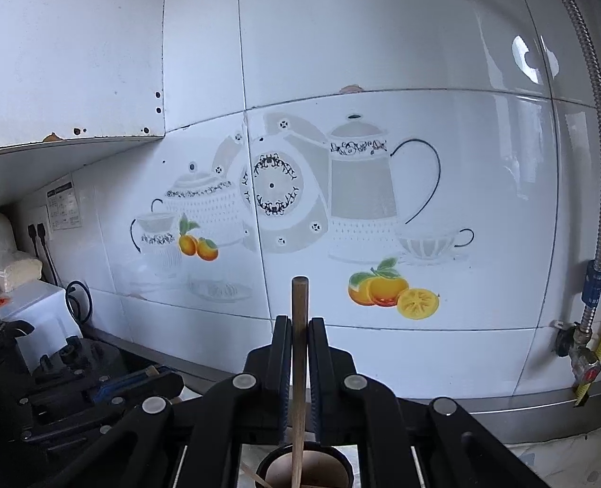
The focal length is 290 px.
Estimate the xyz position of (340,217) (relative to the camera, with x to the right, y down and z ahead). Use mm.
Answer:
(39, -27, 288)

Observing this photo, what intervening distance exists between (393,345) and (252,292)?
179 millimetres

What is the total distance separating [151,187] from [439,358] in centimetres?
43.0

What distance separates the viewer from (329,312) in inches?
12.64

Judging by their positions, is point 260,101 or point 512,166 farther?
point 260,101

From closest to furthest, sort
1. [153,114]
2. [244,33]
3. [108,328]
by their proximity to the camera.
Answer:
1. [244,33]
2. [153,114]
3. [108,328]

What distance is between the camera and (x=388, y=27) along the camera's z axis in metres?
0.216

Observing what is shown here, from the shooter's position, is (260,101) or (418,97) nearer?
(418,97)

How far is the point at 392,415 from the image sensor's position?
0.202 ft

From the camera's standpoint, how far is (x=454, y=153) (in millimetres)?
234

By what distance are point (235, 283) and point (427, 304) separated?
0.745 ft

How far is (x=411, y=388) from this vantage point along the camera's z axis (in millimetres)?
314

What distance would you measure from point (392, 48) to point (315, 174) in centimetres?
15.2

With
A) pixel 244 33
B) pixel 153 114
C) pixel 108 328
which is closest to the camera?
pixel 244 33

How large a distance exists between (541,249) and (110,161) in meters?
0.588

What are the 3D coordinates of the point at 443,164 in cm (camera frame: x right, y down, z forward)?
(13.3, -7.4, 24.0)

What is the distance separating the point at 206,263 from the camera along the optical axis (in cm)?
36.0

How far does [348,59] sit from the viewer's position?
0.240m

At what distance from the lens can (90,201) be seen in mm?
421

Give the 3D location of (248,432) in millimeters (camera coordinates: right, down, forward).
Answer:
(-13, 49, 63)

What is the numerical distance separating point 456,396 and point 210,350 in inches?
14.06

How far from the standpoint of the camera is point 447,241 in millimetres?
258

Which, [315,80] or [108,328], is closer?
[315,80]
